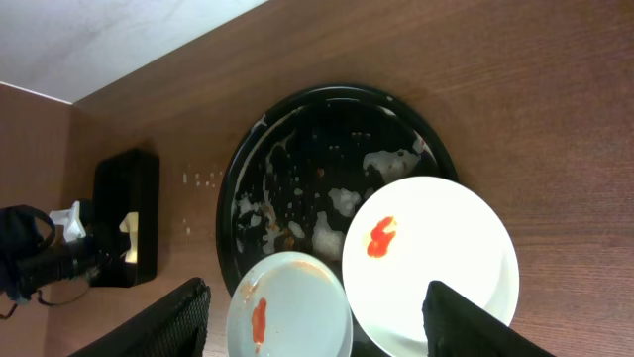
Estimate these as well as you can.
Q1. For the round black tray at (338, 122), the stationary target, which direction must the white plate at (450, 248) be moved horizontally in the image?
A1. Left

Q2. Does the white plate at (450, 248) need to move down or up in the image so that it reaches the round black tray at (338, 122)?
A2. Up

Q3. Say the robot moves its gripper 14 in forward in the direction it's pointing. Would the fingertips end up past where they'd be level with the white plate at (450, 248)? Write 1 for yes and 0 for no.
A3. 1

